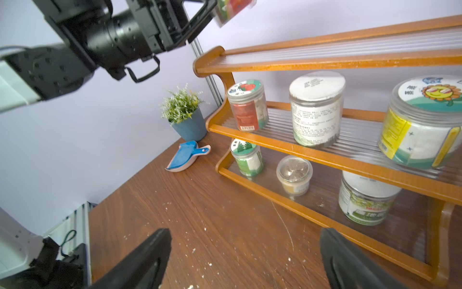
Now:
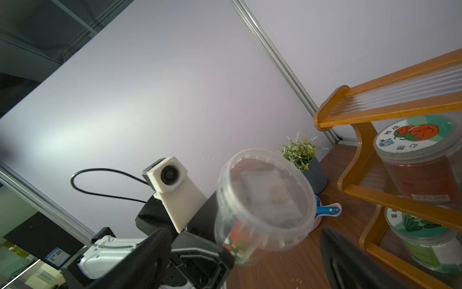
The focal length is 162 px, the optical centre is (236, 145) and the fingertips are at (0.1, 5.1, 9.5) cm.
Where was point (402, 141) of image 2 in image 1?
[239, 91]
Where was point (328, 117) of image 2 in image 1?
[204, 66]
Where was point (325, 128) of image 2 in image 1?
[200, 74]
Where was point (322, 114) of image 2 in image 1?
[200, 63]
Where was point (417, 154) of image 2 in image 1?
[242, 97]
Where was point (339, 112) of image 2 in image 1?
[213, 64]
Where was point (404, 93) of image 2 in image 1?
[253, 59]
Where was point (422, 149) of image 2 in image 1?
[244, 95]
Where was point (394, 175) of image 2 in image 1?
[234, 114]
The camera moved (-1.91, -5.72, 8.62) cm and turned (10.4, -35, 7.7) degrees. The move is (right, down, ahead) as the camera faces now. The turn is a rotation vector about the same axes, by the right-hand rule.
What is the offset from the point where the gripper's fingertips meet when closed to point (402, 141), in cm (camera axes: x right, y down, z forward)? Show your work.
In image 1: (239, 91)
Lens distortion: small
Corrected for the turn = (239, 91) rotated by (-10.4, 35, -7.7) degrees = (343, 108)
Shift in x = 343 - 402 = -59 px
Pixels from centre = 343 - 236 = 107 px
Depth = (focal length · move right - pixels from centre · move ahead) / shift = (162 · (-1.91) - 107 · 8.62) / (-59) = (-309.42 - 922.34) / (-59) = -1231.76 / (-59) = 20.9 cm
Right of the camera = (x - centre x) · depth / focal length = (402 - 236) · 20.9 / 162 = 21.4 cm
Down from the camera = (y - centre y) · depth / focal length = (141 - 145) · 20.9 / 162 = -0.5 cm
Offset = (right, down, depth) - fingertips = (21.4, -0.5, 20.9) - (0.1, 5.1, 9.5) = (21.3, -5.6, 11.4) cm
Between the fingers? no
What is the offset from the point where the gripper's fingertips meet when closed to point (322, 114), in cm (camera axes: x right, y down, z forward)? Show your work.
In image 1: (200, 63)
Lens distortion: small
Corrected for the turn = (200, 63) rotated by (-10.4, 35, -7.7) degrees = (293, 94)
Shift in x = 293 - 322 = -29 px
Pixels from centre = 293 - 236 = 57 px
Depth = (focal length · move right - pixels from centre · move ahead) / shift = (162 · (-1.91) - 57 · 8.62) / (-29) = (-309.42 - 491.34) / (-29) = -800.76 / (-29) = 27.6 cm
Right of the camera ≈ 14.7 cm
Down from the camera ≈ -4.9 cm
Offset = (right, down, depth) - fingertips = (14.7, -4.9, 27.6) - (0.1, 5.1, 9.5) = (14.6, -10.0, 18.1) cm
Between the fingers? no
